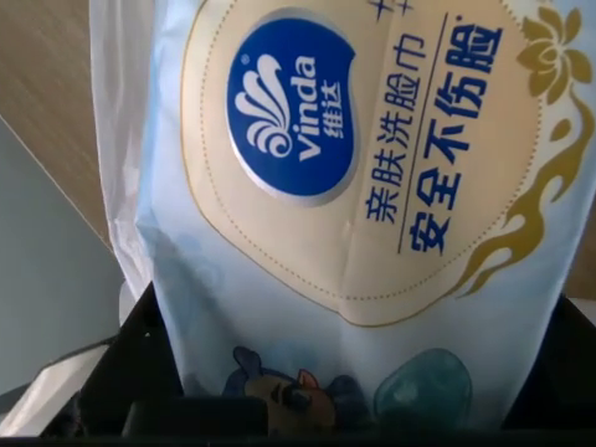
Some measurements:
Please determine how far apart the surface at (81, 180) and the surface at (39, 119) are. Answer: 5.6 cm
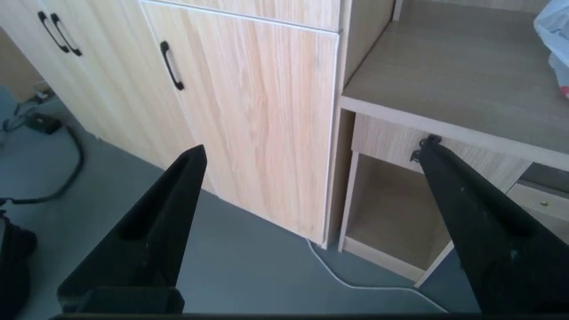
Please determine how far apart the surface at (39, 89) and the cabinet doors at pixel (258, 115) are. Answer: 152.0 cm
